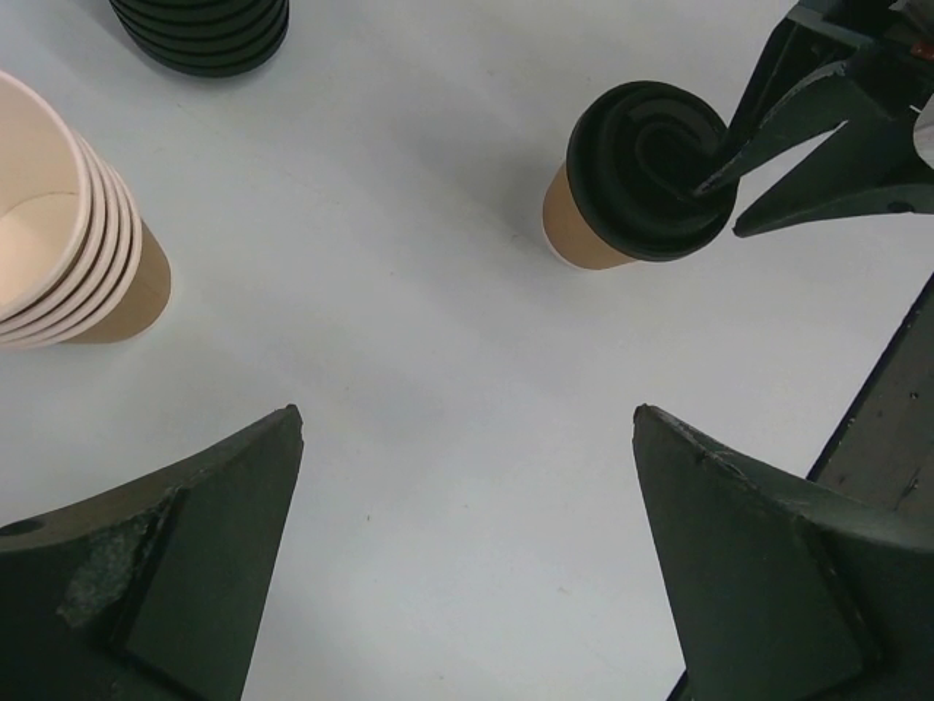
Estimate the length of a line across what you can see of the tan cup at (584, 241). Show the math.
Physical size ≈ 5.7 cm
Opposite edges: (547, 191), (605, 269)
Size in pixels = √((605 − 547)² + (269 − 191)²) = 97 px
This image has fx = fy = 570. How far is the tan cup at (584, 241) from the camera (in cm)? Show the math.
Depth = focal length × physical size ÷ size in pixels = 570 × 5.7 ÷ 97 = 33.5 cm
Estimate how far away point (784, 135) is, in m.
0.213
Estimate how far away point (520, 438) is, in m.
0.342
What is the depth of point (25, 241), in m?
0.250
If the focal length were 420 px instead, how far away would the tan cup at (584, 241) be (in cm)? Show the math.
Depth = focal length × physical size ÷ size in pixels = 420 × 5.7 ÷ 97 = 24.7 cm
